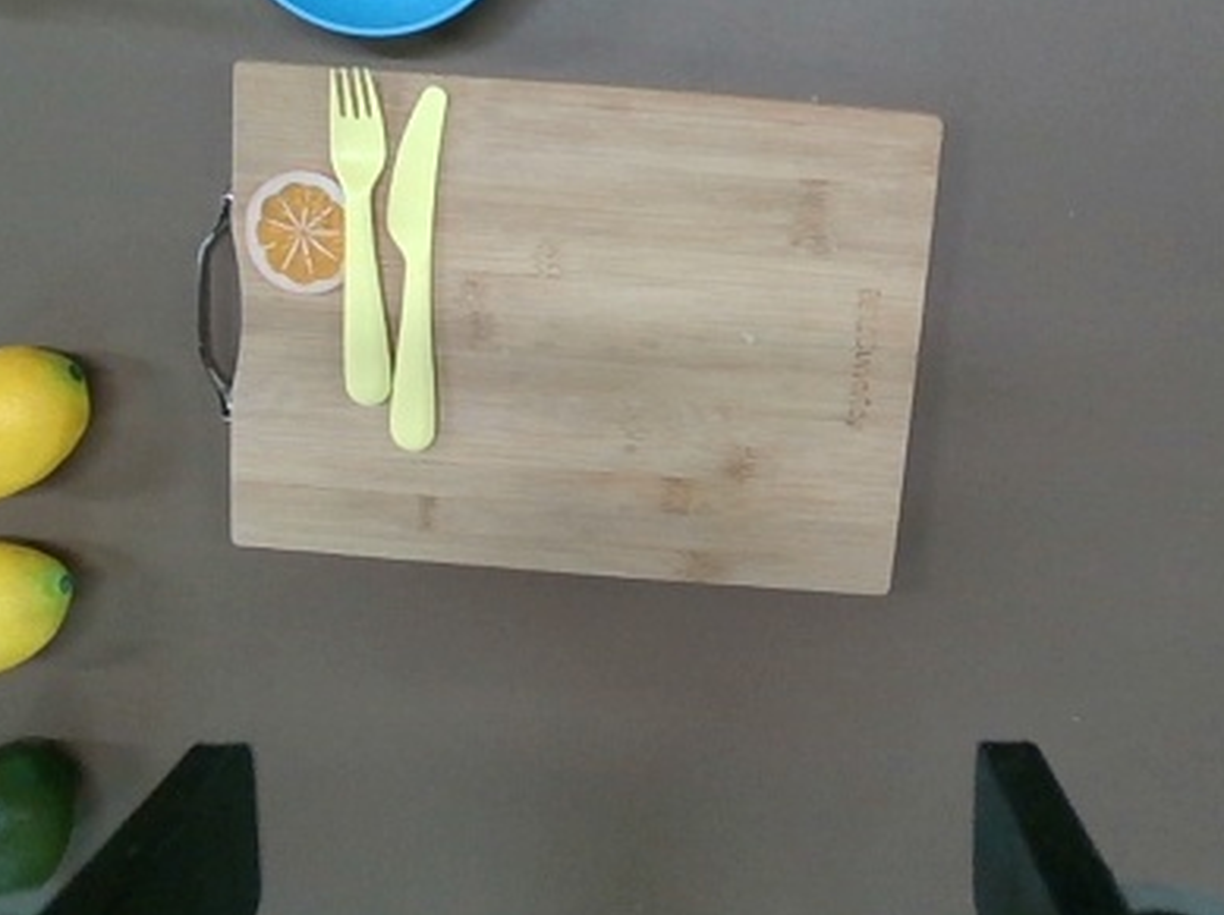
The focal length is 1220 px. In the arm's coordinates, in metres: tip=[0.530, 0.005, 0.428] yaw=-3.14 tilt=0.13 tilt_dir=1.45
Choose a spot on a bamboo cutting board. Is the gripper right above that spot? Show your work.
Bamboo cutting board: pixel (681, 278)
Spot straight below the gripper: (687, 246)
Error right in the picture ≈ -0.003 m
Error up in the picture ≈ -0.015 m
Picture right, in the arm's axes = (cos(yaw), sin(yaw)) = (cos(-3.14), sin(-3.14)) = (-1.000, -0.002)
Picture up, in the arm's axes = (-sin(yaw), cos(yaw)) = (0.002, -1.000)
Move = error right * picture right + error up * picture up = -0.003 * (-1.000, -0.002) + (-0.015) * (0.002, -1.000) = (0.003, 0.015) m
Target = tip + move = (0.530, 0.005) + (0.003, 0.015) = (0.533, 0.020) m
Length of the move = sqrt(0.003^2 + 0.015^2) = 0.015 m
Lined up (within 0.02 m)? 0.015 < 0.02, so yes
